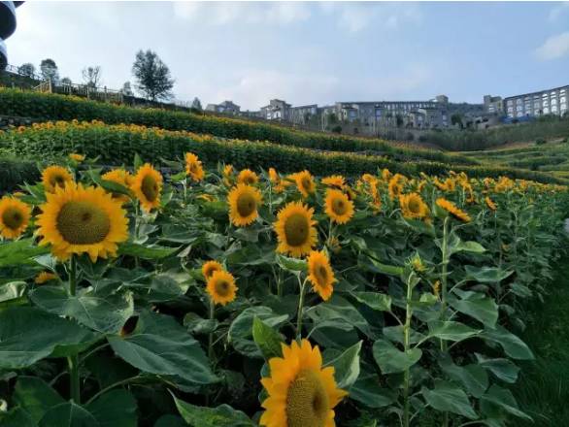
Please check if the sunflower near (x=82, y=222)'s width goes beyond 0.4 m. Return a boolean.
False

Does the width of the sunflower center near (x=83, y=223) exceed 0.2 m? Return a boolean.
False

